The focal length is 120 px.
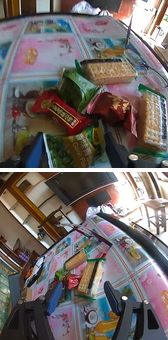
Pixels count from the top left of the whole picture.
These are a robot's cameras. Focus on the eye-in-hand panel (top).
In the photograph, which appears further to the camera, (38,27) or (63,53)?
(38,27)

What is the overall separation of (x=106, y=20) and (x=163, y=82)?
0.971 ft

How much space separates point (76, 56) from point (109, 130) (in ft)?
0.48

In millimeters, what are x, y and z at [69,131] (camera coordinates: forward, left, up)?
(113, 14, -48)

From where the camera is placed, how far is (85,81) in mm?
145

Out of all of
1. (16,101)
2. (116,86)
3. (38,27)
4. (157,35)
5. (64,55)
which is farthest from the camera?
(157,35)

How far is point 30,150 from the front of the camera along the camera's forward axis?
70 millimetres

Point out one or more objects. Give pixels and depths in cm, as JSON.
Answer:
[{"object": "green packet", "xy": [77, 89], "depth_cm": 13.3}, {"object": "green garlic-pea bag", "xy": [75, 152], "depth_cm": 9.1}, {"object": "flowered tablecloth", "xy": [46, 54], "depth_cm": 21.0}, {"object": "dark red foil packet", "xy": [113, 108], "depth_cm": 12.4}]

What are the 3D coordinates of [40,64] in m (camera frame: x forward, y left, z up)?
(0.189, 0.073, 0.035)

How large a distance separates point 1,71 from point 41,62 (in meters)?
0.07

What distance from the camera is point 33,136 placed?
0.11 m

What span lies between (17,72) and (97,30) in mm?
260

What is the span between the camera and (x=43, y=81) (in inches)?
6.51

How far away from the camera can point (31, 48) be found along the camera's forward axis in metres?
0.22

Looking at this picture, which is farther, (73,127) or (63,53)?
(63,53)

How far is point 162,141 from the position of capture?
115 mm

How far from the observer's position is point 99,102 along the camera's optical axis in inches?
5.27

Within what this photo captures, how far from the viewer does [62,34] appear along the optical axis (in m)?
0.28
